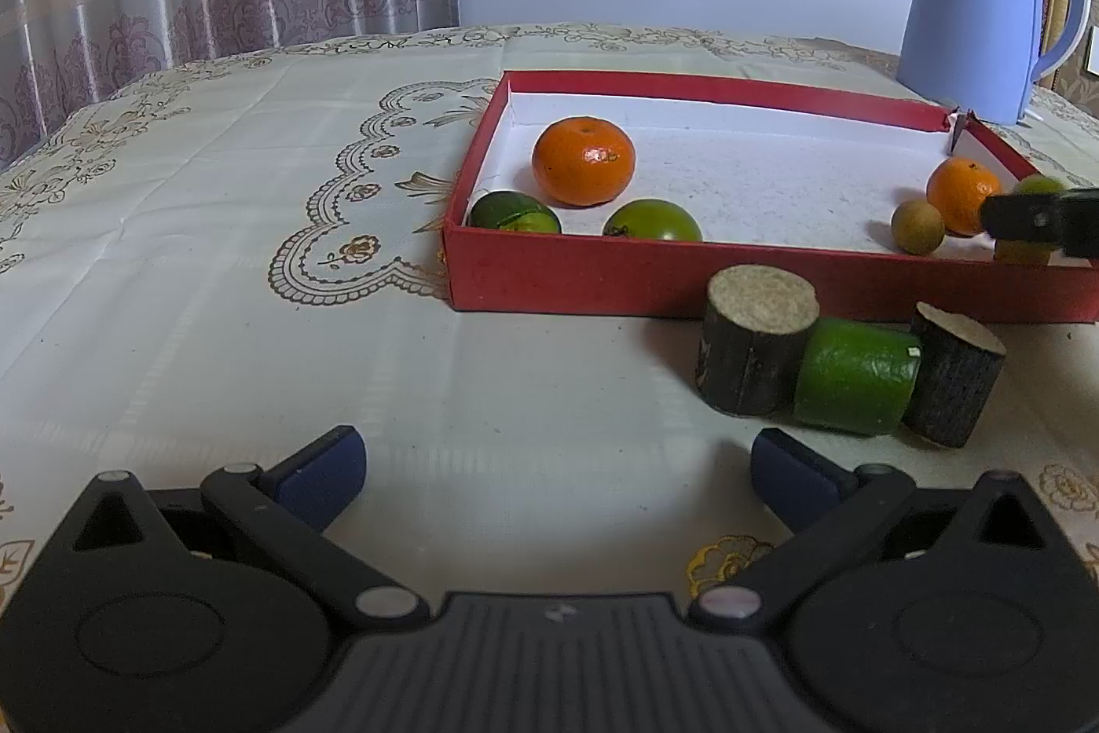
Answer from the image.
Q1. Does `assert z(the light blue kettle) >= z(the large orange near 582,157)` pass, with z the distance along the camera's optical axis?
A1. Yes.

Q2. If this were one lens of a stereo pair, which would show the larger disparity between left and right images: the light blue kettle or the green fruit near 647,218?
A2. The green fruit.

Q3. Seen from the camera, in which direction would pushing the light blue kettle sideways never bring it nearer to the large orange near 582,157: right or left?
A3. Right.

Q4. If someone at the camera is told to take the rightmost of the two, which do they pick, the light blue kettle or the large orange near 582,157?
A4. The light blue kettle.

